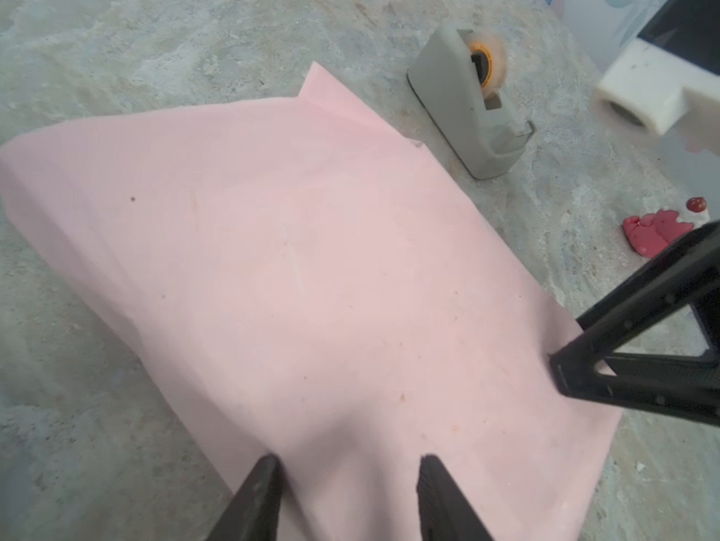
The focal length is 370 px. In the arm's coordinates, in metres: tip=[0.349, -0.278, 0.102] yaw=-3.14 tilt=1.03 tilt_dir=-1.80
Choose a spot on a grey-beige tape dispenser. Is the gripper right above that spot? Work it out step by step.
Grey-beige tape dispenser: pixel (472, 102)
Spot straight below the gripper: (339, 469)
Error right in the picture ≈ 0.117 m
Error up in the picture ≈ 0.240 m
Picture right, in the arm's axes = (cos(yaw), sin(yaw)) = (cos(-3.14), sin(-3.14)) = (-1.000, -0.002)
Picture up, in the arm's axes = (-sin(yaw), cos(yaw)) = (0.002, -1.000)
Move = error right × picture right + error up × picture up = 0.117 × (-1.000, -0.002) + 0.240 × (0.002, -1.000) = (-0.117, -0.240) m
New position = tip + move = (0.349, -0.278) + (-0.117, -0.240) = (0.232, -0.518) m
Distance to move = √((-0.117)² + (-0.240)²) = 0.267 m
Lined up (within 0.02 m)? 0.267 ≥ 0.02, so no
